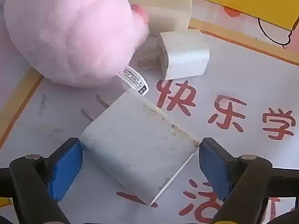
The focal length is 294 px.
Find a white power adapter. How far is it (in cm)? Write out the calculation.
Location: (140, 146)
Endpoints: (101, 113), (175, 176)
Size in pixels = sqrt((175 - 101)^2 + (176 - 113)^2) = 97 px
Real size ≈ 4.6 cm
Distance = focal length * real size / size in pixels = 294 * 4.6 / 97 = 13.9 cm
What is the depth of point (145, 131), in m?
0.136
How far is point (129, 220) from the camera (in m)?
0.145
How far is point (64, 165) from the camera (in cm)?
11.0
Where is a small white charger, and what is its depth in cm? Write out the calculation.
Location: (184, 56)
Endpoints: (182, 30), (187, 77)
Size in pixels = sqrt((187 - 182)^2 + (77 - 30)^2) = 47 px
Real size ≈ 3.1 cm
Distance = focal length * real size / size in pixels = 294 * 3.1 / 47 = 19.4 cm
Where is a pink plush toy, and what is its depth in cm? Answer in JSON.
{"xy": [71, 33], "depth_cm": 14.0}
